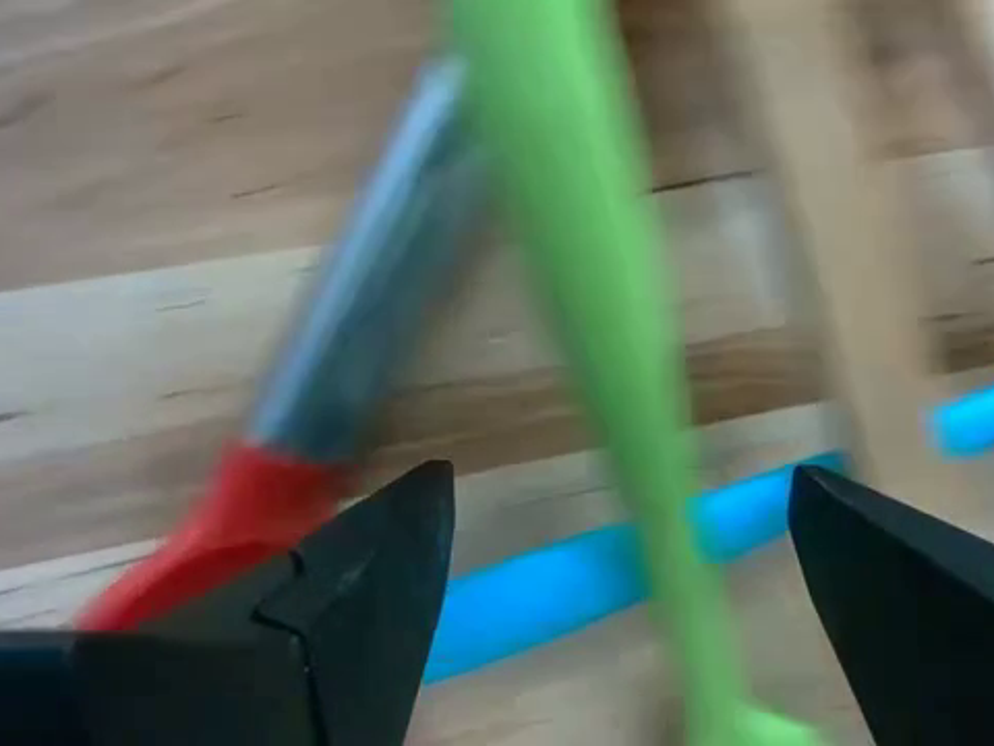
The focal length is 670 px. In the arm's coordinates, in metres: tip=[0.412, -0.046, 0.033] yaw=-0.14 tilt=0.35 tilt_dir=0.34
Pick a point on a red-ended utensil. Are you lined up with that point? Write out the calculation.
Red-ended utensil: pixel (222, 527)
Spot straight below the gripper: (619, 496)
Offset right in the image ≈ -0.061 m
Offset up in the image ≈ -0.002 m
Image right, in the arm's axes = (cos(yaw), sin(yaw)) = (cos(-0.14), sin(-0.14)) = (0.990, -0.140)
Image up, in the arm's axes = (-sin(yaw), cos(yaw)) = (0.140, 0.990)
Move = offset right × image right + offset up × image up = -0.061 × (0.990, -0.140) + (-0.002) × (0.140, 0.990) = (-0.061, 0.007) m
New position = tip + move = (0.412, -0.046) + (-0.061, 0.007) = (0.351, -0.039) m
Length of the move = √((-0.061)² + 0.007²) = 0.061 m
Lined up (within 0.02 m)? 0.061 ≥ 0.02, so no
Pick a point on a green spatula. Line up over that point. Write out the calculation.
Green spatula: pixel (587, 311)
Spot straight below the gripper: (619, 496)
Offset right in the image ≈ -0.014 m
Offset up in the image ≈ 0.032 m
Image right, in the arm's axes = (cos(yaw), sin(yaw)) = (cos(-0.14), sin(-0.14)) = (0.990, -0.140)
Image up, in the arm's axes = (-sin(yaw), cos(yaw)) = (0.140, 0.990)
Move = offset right × image right + offset up × image up = -0.014 × (0.990, -0.140) + 0.032 × (0.140, 0.990) = (-0.009, 0.034) m
New position = tip + move = (0.412, -0.046) + (-0.009, 0.034) = (0.403, -0.012) m
Length of the move = √((-0.009)² + 0.034²) = 0.035 m
Lined up to begin with (within 0.02 m)? 0.035 ≥ 0.02, so no
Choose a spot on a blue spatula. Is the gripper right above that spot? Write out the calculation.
Blue spatula: pixel (576, 581)
Spot straight below the gripper: (619, 496)
Offset right in the image ≈ -0.006 m
Offset up in the image ≈ -0.016 m
Image right, in the arm's axes = (cos(yaw), sin(yaw)) = (cos(-0.14), sin(-0.14)) = (0.990, -0.140)
Image up, in the arm's axes = (-sin(yaw), cos(yaw)) = (0.140, 0.990)
Move = offset right × image right + offset up × image up = -0.006 × (0.990, -0.140) + (-0.016) × (0.140, 0.990) = (-0.008, -0.015) m
New position = tip + move = (0.412, -0.046) + (-0.008, -0.015) = (0.404, -0.061) m
Length of the move = √((-0.008)² + (-0.015)²) = 0.017 m
Lined up (within 0.02 m)? 0.017 < 0.02, so yes
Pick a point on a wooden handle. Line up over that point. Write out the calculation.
Wooden handle: pixel (823, 270)
Spot straight below the gripper: (619, 496)
Offset right in the image ≈ 0.045 m
Offset up in the image ≈ 0.036 m
Image right, in the arm's axes = (cos(yaw), sin(yaw)) = (cos(-0.14), sin(-0.14)) = (0.990, -0.140)
Image up, in the arm's axes = (-sin(yaw), cos(yaw)) = (0.140, 0.990)
Move = offset right × image right + offset up × image up = 0.045 × (0.990, -0.140) + 0.036 × (0.140, 0.990) = (0.050, 0.029) m
New position = tip + move = (0.412, -0.046) + (0.050, 0.029) = (0.462, -0.017) m
Length of the move = √(0.050² + 0.029²) = 0.058 m
Lined up to begin with (within 0.02 m)? 0.058 ≥ 0.02, so no
